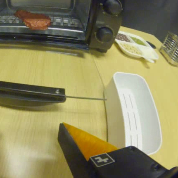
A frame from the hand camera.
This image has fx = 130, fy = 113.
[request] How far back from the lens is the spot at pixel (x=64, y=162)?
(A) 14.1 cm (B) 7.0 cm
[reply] (A)
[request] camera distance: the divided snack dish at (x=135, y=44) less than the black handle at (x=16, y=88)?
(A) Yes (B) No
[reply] (B)
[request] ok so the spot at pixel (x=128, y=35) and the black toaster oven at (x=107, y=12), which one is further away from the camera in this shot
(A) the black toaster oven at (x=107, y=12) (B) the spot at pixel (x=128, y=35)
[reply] (B)
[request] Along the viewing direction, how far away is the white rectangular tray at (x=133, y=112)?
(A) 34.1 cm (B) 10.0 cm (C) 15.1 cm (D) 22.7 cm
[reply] (D)
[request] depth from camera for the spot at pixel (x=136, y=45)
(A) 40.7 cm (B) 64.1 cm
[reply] (A)
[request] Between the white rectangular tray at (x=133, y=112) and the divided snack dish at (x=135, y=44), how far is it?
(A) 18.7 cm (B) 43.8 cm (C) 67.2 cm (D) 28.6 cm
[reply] (D)
